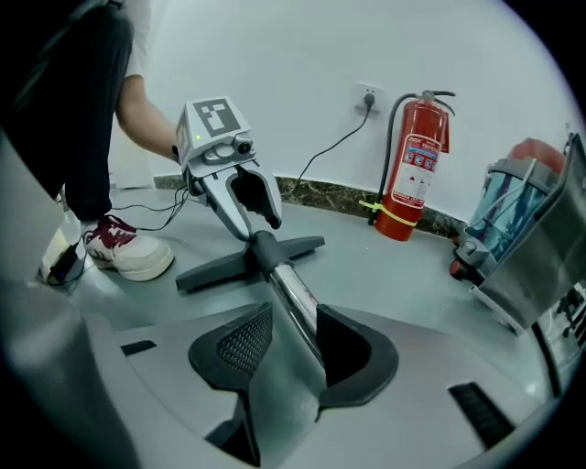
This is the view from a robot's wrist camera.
In three-dimensional space, how far apart are the point at (x=249, y=311) and the point at (x=327, y=240)? Answer in a sentence.
Answer:
The actual distance between the point at (x=249, y=311) and the point at (x=327, y=240) is close to 0.29 m.
does the point at (x=327, y=240) sit closer to the lens than the point at (x=257, y=136) does
Write 1 for yes and 0 for no.
Answer:
1
What's the depth to the point at (x=299, y=214)? Answer in a sentence.
Answer:
The point at (x=299, y=214) sits 0.47 m from the camera.
is the point at (x=325, y=211) closer than 0.2 m to the camera
Write 1 for yes and 0 for no.
Answer:
0
Camera distance of the point at (x=290, y=166)? Answer in a sentence.
Answer:
The point at (x=290, y=166) has a depth from the camera of 0.49 m.
Which is at a greater distance from the camera, the point at (x=391, y=310) or the point at (x=249, y=311)? Answer in a sentence.
Answer:
Of the point at (x=391, y=310) and the point at (x=249, y=311), the one sitting further away is the point at (x=391, y=310).
distance the point at (x=325, y=211) and the point at (x=391, y=310)
Reply in plain English.
Answer:
Straight-line distance, the point at (x=325, y=211) to the point at (x=391, y=310): 0.40 m.
